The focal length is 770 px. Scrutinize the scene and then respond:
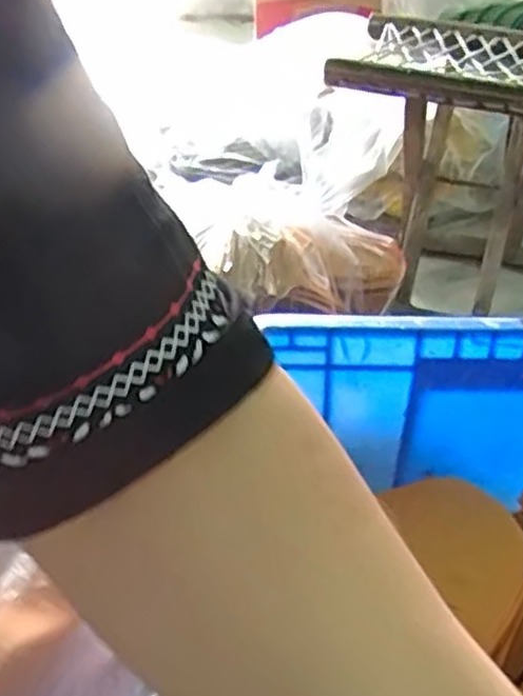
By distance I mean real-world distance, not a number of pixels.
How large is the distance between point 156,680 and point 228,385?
0.315 ft

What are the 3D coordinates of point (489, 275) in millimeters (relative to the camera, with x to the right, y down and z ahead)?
(282, -90, 923)

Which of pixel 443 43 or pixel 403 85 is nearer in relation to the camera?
pixel 403 85

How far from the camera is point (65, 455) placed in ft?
0.731

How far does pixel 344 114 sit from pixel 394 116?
110 mm

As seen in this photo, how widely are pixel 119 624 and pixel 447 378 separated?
0.355 metres

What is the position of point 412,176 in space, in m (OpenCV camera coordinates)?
(0.185, -0.209, 0.912)

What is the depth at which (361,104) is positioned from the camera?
107.8 cm

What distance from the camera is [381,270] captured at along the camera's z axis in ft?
2.558

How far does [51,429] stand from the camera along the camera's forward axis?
0.715 ft

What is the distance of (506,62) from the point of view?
0.827m

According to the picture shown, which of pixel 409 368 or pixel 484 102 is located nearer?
pixel 409 368

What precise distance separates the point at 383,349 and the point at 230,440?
1.037ft

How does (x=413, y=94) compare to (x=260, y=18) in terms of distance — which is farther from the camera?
(x=260, y=18)

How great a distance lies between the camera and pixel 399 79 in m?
0.742

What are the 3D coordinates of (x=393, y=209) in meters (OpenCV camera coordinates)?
(0.188, -0.197, 1.063)

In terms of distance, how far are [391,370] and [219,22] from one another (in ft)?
6.788

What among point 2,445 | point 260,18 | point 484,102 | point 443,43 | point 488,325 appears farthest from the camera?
point 260,18

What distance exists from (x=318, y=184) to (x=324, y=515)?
86.7 cm

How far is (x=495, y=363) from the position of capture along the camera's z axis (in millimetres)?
538

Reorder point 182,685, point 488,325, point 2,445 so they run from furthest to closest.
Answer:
1. point 488,325
2. point 182,685
3. point 2,445

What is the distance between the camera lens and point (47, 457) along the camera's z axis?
22.2cm

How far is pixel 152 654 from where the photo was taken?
0.809 feet
